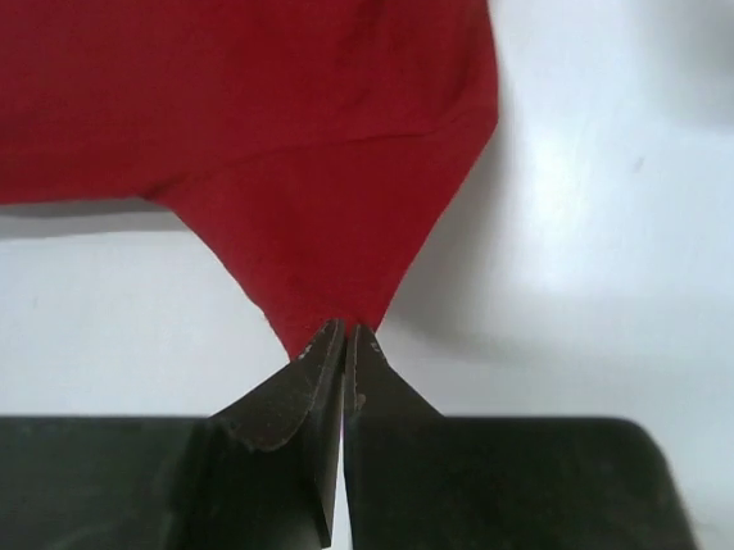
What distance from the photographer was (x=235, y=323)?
0.361 metres

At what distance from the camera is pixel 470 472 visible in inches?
1.29

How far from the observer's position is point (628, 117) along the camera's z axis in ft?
0.960

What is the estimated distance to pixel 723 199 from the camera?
0.273 m

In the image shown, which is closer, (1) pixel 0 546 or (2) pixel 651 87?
(1) pixel 0 546

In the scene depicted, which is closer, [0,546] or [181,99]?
[0,546]

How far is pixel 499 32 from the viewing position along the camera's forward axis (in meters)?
0.322

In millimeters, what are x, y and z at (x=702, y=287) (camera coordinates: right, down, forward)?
(184, 7, 273)

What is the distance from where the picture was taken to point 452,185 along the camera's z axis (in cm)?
28.6

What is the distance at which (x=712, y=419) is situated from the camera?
0.870 feet

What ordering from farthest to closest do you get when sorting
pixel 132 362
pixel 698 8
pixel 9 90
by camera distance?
pixel 132 362 > pixel 9 90 > pixel 698 8

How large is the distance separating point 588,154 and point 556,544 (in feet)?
1.005

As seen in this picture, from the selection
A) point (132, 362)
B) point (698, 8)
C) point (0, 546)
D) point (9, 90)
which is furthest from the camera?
point (132, 362)

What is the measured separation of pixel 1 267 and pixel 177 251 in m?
0.193

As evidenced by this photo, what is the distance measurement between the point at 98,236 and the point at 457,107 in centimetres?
30.0

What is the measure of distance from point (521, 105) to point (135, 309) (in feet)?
1.041

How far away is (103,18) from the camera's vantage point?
0.318 m

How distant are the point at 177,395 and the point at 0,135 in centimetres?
21.6

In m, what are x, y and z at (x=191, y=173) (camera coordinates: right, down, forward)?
(-0.116, -0.067, 0.333)

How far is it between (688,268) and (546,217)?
81mm

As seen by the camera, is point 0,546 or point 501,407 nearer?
point 0,546

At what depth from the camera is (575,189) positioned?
0.978 feet

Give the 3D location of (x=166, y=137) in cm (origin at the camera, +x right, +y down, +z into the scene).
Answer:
(-13.1, -9.0, 32.8)
